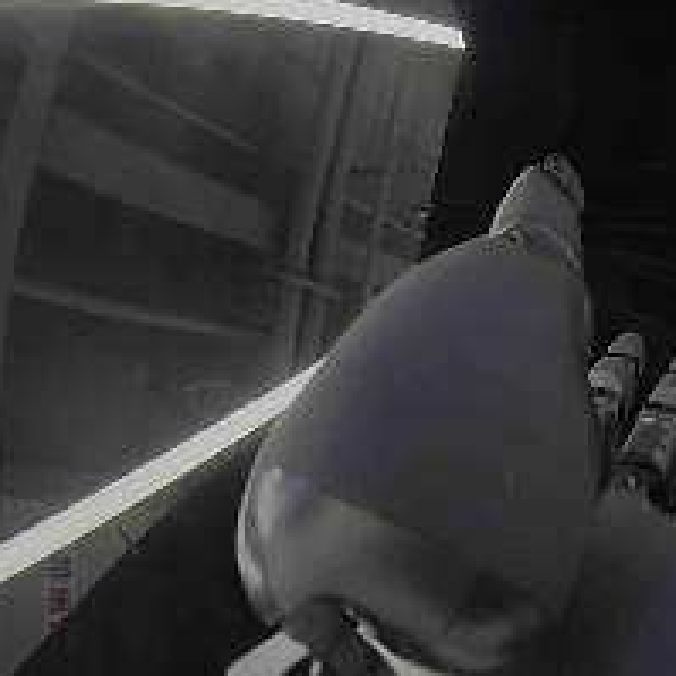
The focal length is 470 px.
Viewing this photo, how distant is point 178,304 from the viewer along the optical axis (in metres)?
2.601

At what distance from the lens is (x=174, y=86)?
7.351 ft

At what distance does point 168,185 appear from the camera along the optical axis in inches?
90.44

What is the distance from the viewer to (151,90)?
216.5cm
